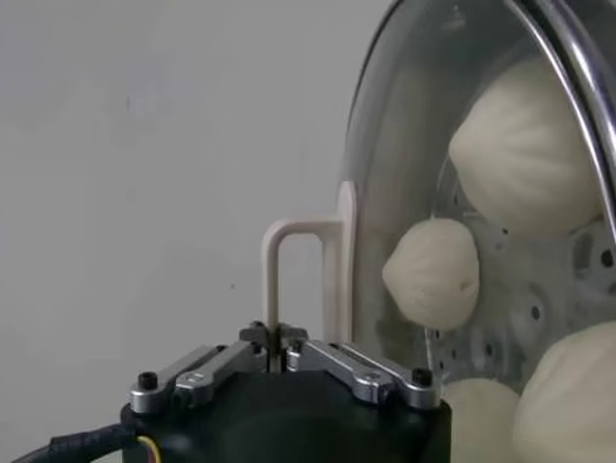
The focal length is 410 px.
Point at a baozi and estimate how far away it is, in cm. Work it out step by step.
Position in the image: (431, 264)
Opposite edges: (430, 219), (430, 327)
Span in pixels = 327 - 219 = 108 px
Real span ≈ 7.1 cm
Depth = focal length × real span / span in pixels = 410 × 7.1 / 108 = 27.0 cm
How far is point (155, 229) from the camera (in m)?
0.517
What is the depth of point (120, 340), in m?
0.541
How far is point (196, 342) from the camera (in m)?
0.540
